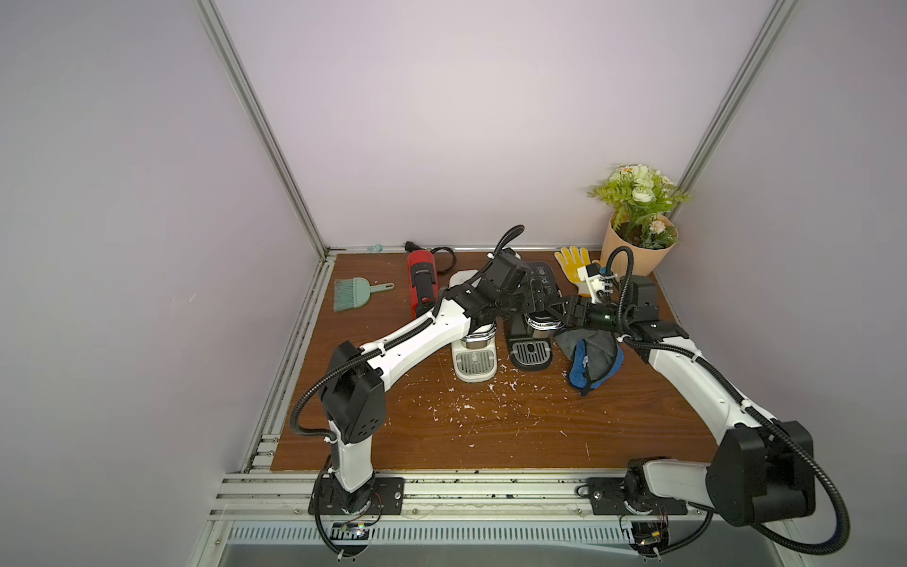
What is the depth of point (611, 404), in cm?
88.5
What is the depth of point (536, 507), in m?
0.74
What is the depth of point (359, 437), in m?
0.49
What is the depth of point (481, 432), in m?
0.84
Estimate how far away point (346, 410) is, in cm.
48.7
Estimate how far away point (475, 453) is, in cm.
80.9
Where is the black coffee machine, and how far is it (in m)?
(534, 326), 0.770 m
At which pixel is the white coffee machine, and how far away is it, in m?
(474, 359), 0.939 m
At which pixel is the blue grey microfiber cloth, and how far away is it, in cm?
(595, 357), 92.9 cm
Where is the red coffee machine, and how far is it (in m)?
(423, 270), 0.913 m
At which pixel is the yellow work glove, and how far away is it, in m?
(571, 261), 1.199 m
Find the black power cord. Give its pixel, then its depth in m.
(408, 246), 1.252 m
